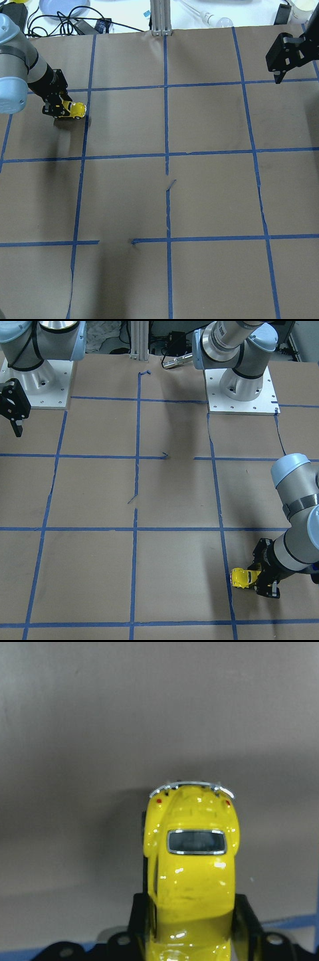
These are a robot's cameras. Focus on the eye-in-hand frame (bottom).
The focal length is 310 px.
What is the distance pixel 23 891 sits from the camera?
19.2 cm

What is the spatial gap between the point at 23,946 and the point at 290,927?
18.0cm

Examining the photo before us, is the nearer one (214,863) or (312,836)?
(214,863)

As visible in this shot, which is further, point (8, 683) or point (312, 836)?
point (312, 836)

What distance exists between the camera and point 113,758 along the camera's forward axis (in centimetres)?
17.3

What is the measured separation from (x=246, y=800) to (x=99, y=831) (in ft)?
0.295

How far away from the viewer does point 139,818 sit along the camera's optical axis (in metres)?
0.184

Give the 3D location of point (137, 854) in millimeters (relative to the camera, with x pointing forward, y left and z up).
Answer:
(190, 13, -33)

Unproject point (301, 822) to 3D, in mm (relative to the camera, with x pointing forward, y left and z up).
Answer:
(190, -88, -13)

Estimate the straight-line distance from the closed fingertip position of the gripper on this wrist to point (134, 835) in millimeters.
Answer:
55

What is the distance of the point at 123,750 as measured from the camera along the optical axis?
172mm

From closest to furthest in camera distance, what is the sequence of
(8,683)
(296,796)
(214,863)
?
(214,863) → (8,683) → (296,796)

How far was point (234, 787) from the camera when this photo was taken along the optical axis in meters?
0.182

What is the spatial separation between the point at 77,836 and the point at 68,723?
65 millimetres

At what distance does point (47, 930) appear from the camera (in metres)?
0.201

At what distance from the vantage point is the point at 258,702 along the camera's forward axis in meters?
0.170

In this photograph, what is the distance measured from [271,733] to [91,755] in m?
0.102

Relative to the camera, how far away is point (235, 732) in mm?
173

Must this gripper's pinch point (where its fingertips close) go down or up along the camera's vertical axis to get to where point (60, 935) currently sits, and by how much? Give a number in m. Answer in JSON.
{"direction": "down", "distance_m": 0.029}

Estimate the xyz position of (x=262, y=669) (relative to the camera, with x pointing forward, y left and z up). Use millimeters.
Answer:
(165, -56, 71)

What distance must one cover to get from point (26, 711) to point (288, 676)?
14.2 cm

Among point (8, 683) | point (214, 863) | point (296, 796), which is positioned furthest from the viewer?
point (296, 796)

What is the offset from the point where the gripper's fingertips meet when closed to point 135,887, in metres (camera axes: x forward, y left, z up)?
(0.036, 0.030, 0.004)

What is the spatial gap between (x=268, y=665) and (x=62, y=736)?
11.8 centimetres

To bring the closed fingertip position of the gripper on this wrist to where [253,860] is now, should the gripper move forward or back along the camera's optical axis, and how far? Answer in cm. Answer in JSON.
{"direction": "forward", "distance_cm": 3.6}

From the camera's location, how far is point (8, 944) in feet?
0.661

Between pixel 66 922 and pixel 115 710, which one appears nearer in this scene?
pixel 115 710
